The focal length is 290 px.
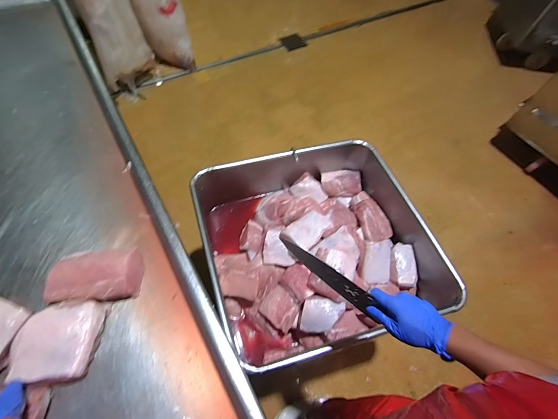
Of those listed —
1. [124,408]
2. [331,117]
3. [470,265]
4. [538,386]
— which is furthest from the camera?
[331,117]

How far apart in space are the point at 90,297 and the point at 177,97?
205.6 centimetres

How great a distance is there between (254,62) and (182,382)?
2331 millimetres

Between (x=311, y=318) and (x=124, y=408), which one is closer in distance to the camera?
(x=124, y=408)

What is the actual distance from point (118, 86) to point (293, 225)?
6.132ft

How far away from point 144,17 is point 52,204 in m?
1.82

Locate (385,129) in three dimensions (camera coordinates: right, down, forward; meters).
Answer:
(0.778, -0.583, 2.133)

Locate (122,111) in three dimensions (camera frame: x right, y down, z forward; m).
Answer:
(-1.159, -0.724, 2.172)

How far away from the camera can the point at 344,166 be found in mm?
1218

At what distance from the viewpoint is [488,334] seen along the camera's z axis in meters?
1.72

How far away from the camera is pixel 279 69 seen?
2.24m

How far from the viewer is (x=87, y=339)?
1.909 feet

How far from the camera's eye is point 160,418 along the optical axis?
0.56 metres

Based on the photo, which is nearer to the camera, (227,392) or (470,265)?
(227,392)

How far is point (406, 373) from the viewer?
1.41 m

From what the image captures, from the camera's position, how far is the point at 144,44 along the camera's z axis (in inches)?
78.47

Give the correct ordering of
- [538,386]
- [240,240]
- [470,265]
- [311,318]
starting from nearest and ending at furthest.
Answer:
[538,386]
[311,318]
[240,240]
[470,265]

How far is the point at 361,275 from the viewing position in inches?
37.97

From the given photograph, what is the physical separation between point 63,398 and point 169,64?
7.877 ft

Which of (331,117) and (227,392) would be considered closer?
(227,392)

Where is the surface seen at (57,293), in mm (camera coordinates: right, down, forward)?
(-460, 174, 609)

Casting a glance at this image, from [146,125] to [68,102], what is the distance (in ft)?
4.48

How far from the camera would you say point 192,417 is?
22.48 inches
